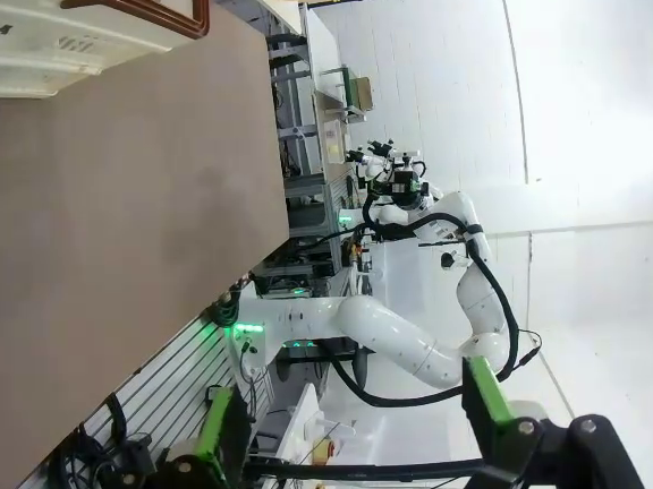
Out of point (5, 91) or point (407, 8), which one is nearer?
point (5, 91)

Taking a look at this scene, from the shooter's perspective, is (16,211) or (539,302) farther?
(539,302)

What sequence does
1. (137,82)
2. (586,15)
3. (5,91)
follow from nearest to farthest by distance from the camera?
1. (5,91)
2. (137,82)
3. (586,15)

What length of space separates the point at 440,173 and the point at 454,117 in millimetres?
609

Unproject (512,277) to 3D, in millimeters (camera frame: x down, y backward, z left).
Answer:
(352, -4113, -2008)

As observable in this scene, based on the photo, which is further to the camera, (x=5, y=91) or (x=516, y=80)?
(x=516, y=80)

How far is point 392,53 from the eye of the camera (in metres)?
3.873

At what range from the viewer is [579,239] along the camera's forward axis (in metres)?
3.883

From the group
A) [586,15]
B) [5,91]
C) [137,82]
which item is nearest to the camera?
[5,91]

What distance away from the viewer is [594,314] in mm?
4011

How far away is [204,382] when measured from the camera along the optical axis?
2.907 feet

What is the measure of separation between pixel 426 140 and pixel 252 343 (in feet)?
11.463

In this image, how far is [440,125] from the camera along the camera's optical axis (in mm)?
3975

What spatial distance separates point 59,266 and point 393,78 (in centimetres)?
406.0

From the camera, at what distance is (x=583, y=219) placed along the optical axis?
3.853m

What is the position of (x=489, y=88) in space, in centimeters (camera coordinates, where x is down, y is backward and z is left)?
(-160.4, -377.8, -165.4)

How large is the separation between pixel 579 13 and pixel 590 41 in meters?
0.333

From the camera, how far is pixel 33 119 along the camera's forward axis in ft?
1.159

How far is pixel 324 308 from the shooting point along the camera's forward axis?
1.047m

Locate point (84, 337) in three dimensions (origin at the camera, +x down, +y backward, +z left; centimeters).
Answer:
(11.3, -43.6, 29.8)

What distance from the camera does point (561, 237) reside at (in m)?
3.920

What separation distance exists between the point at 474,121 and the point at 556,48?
1263 mm

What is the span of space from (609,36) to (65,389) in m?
5.039
